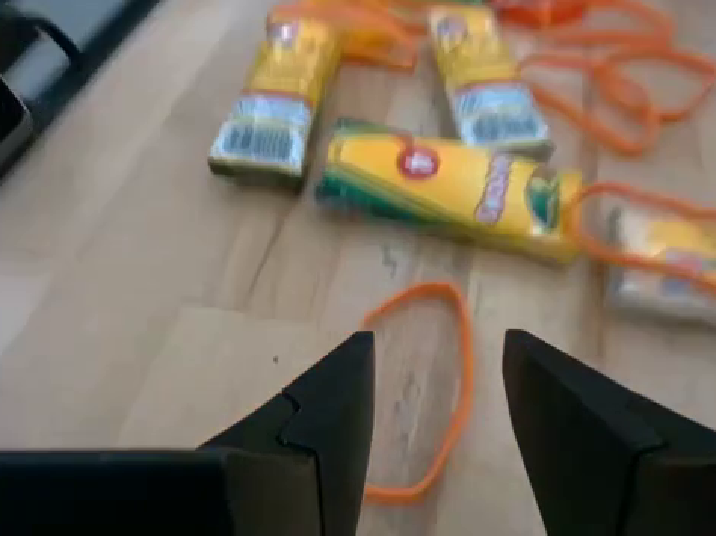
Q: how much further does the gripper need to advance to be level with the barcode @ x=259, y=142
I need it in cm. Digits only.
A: 9.1
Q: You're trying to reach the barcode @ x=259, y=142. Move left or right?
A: left
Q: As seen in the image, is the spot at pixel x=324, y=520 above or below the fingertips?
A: below
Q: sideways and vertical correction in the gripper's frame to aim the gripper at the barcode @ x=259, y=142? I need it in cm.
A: left: 6.0, up: 3.5
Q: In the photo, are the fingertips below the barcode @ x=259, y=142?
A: yes
